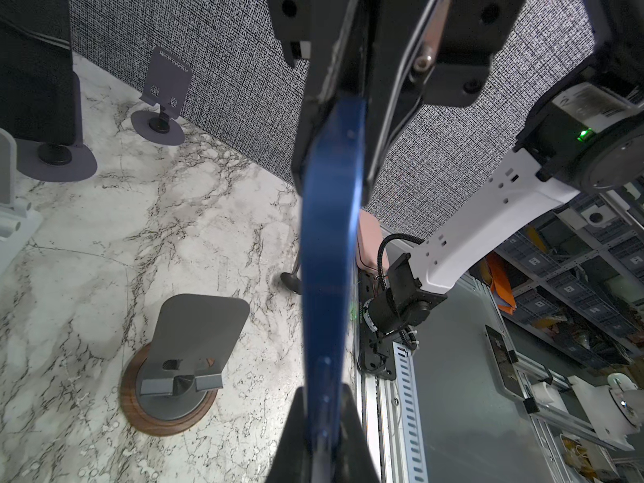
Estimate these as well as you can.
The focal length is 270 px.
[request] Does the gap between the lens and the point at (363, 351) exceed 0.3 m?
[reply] yes
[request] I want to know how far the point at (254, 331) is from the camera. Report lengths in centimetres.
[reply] The camera is 36.9 cm from the point at (254, 331).
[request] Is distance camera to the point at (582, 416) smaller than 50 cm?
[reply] no
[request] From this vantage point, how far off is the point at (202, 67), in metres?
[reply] Depth: 0.546 m.
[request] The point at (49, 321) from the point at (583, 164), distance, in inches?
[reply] 20.2 in
